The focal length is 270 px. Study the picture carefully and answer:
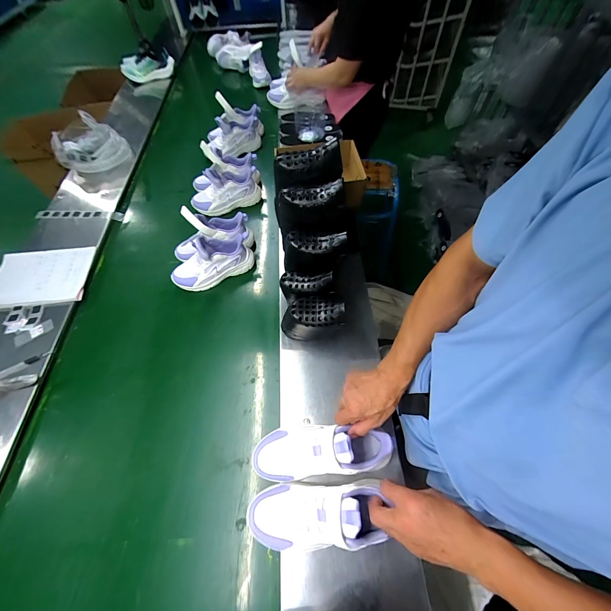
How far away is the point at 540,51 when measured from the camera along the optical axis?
1.158m

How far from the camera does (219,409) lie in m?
0.613

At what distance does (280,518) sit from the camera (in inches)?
17.31

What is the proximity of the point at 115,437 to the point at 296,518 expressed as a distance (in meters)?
0.424

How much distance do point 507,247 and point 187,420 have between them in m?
0.656

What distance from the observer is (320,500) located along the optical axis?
0.426 meters

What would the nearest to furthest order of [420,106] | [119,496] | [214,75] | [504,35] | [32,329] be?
[119,496] → [32,329] → [504,35] → [214,75] → [420,106]

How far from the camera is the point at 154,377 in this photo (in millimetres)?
663

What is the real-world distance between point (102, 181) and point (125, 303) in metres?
0.643

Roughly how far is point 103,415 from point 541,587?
77.4 cm

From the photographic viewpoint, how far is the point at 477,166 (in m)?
1.661

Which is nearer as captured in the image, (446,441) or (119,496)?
(446,441)

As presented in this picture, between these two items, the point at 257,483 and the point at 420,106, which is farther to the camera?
the point at 420,106

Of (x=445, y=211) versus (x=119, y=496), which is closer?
(x=119, y=496)

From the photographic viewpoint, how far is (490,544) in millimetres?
314

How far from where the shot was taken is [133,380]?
662mm

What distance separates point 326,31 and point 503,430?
1285mm

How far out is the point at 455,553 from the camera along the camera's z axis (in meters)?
0.326

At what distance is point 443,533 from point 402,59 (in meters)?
2.556

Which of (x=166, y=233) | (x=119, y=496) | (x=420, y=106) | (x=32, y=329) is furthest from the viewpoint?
(x=420, y=106)

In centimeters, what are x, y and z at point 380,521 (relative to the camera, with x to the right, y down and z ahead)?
(10.5, 30.3, 37.8)

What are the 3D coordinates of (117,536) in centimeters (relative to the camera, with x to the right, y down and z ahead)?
(-35.4, 43.5, 50.6)

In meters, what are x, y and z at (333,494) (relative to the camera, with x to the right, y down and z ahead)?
(0.044, 0.299, 0.426)
